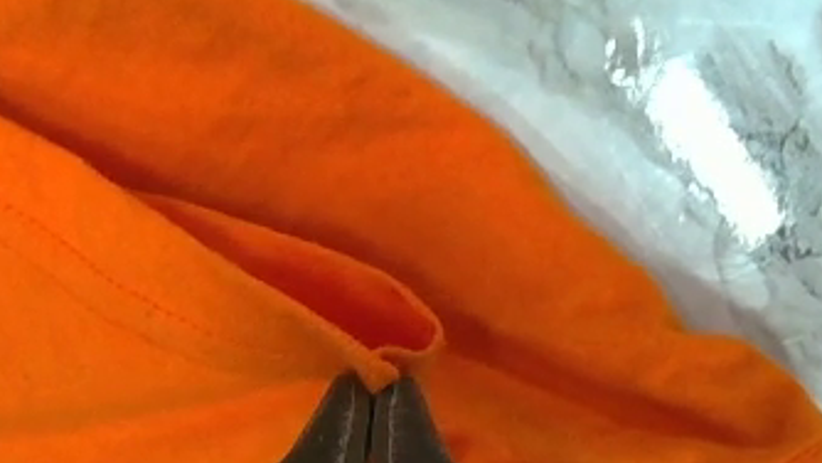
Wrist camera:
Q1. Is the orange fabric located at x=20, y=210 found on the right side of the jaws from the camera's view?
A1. No.

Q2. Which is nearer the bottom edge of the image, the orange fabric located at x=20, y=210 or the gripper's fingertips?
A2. The gripper's fingertips.

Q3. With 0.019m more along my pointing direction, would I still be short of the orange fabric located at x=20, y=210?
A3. Yes.

